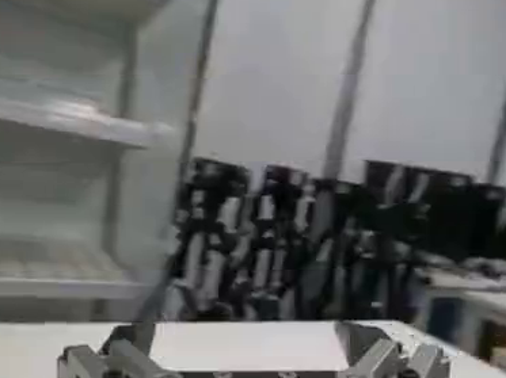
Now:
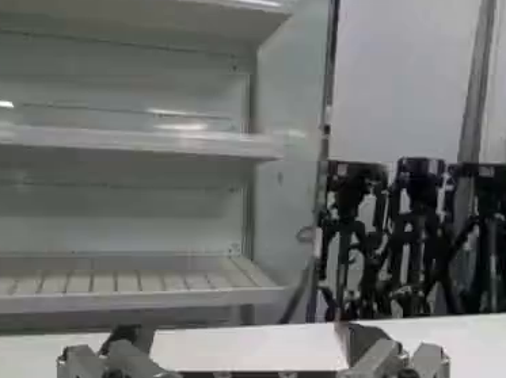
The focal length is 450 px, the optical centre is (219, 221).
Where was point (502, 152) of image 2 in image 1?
[359, 173]
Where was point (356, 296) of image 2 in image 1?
[211, 296]
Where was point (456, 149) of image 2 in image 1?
[319, 165]
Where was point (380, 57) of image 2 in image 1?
[262, 66]
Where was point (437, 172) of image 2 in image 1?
[299, 184]
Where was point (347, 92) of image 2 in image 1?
[227, 95]
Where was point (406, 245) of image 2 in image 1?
[264, 251]
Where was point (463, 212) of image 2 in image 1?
[321, 223]
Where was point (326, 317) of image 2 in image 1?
[181, 316]
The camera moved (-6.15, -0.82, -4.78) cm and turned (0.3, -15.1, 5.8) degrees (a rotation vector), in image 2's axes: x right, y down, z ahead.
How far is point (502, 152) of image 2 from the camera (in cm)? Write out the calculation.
Same point in image 1: (359, 173)
Lens distortion: small
Without the rotation = (359, 173) rotated by (-0.3, 15.1, -5.8) degrees = (497, 147)
Parallax in x = 497 - 502 = -5 px, too small to triangulate
Depth by eye: about 200.6 cm
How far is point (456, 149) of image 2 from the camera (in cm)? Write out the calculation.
Same point in image 1: (319, 165)
Lens distortion: small
Without the rotation = (319, 165) rotated by (-0.3, 15.1, -5.8) degrees = (447, 145)
Parallax in x = 447 - 456 = -9 px, too small to triangulate
Depth by eye: about 195.1 cm
